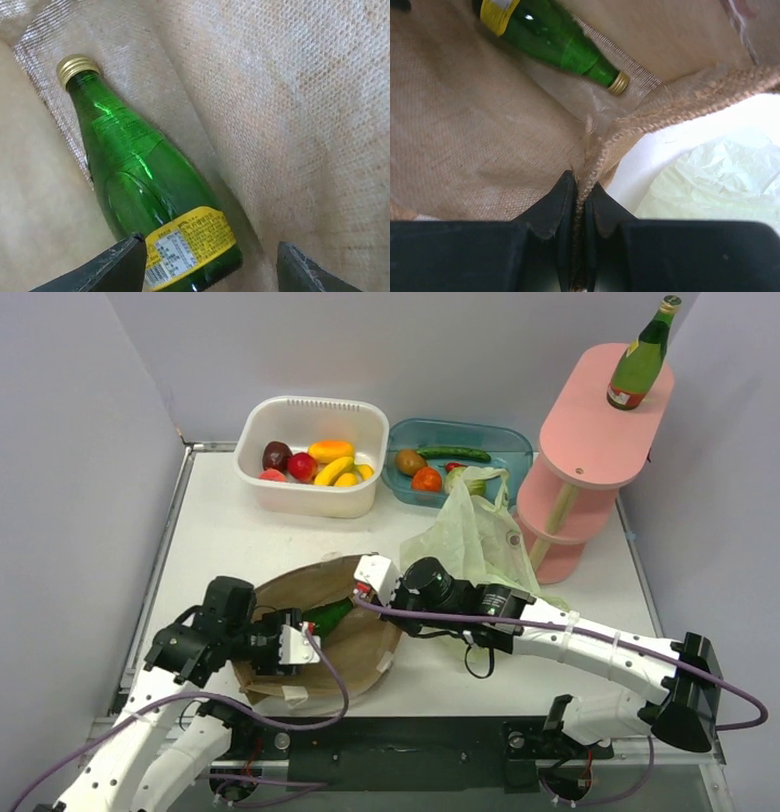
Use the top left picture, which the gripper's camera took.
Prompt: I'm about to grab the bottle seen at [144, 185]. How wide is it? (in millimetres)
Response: 61 mm.

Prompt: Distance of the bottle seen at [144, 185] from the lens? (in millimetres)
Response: 241 mm.

